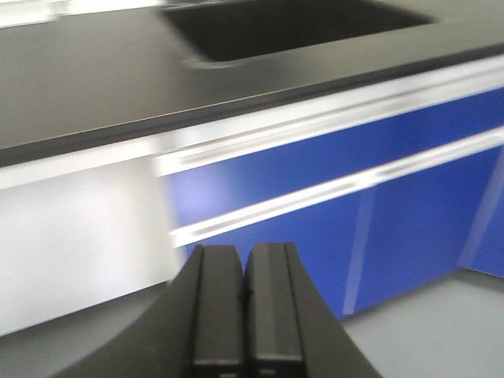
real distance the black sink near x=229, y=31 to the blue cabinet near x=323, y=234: 22.7 in.
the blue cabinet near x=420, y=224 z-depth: 34.8 in.
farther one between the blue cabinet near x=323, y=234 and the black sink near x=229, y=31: The black sink.
